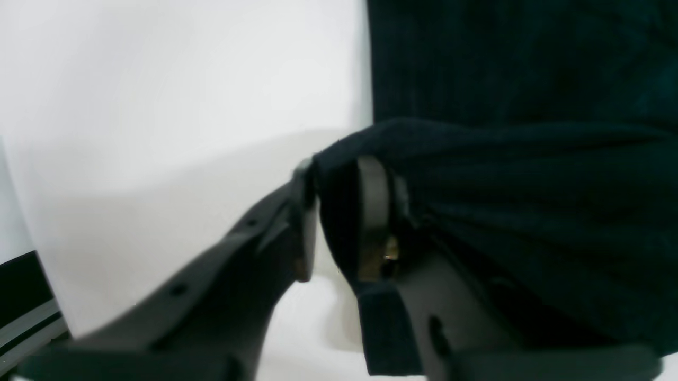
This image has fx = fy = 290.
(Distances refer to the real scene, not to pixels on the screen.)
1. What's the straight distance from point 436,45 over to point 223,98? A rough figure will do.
12 cm.
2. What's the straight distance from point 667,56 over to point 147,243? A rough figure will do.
32 cm.
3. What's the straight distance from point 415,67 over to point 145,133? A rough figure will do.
18 cm.
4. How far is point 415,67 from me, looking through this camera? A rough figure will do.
13 cm.
